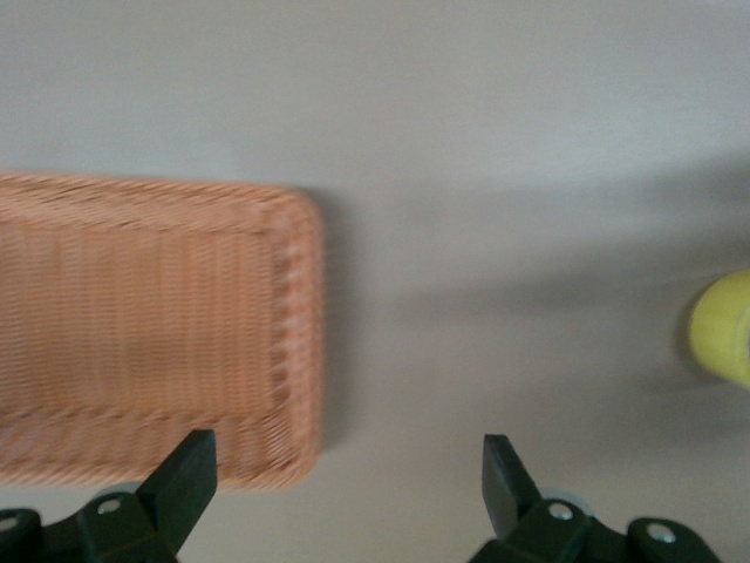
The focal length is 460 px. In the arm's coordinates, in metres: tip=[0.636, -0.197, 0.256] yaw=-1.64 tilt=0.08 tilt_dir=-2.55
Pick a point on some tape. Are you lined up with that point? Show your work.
Tape: pixel (727, 329)
Where the gripper would land: (353, 313)
Offset right in the image ≈ 0.321 m
Offset up in the image ≈ -0.015 m
Image right, in the arm's axes = (cos(yaw), sin(yaw)) = (cos(-1.64), sin(-1.64)) = (-0.069, -0.998)
Image up, in the arm's axes = (-sin(yaw), cos(yaw)) = (0.998, -0.069)
Move = offset right * image right + offset up * image up = 0.321 * (-0.069, -0.998) + (-0.015) * (0.998, -0.069) = (-0.037, -0.319) m
Target = tip + move = (0.636, -0.197) + (-0.037, -0.319) = (0.599, -0.516) m
Length of the move = sqrt((-0.037)^2 + (-0.319)^2) = 0.321 m
Lined up (within 0.02 m)? 0.321 >= 0.02, so no
